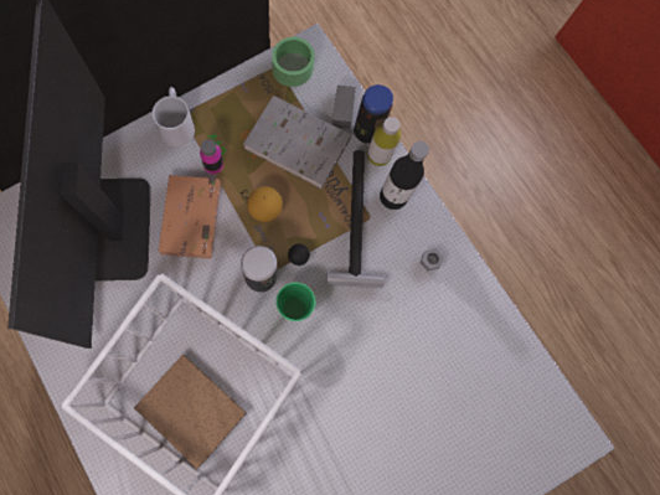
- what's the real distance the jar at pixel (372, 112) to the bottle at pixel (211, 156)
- 32.6 cm
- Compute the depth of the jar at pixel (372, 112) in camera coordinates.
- 111.5 cm
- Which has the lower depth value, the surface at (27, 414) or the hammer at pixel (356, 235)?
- the hammer at pixel (356, 235)
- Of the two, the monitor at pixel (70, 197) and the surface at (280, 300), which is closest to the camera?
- the monitor at pixel (70, 197)
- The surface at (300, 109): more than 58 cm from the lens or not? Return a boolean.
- true
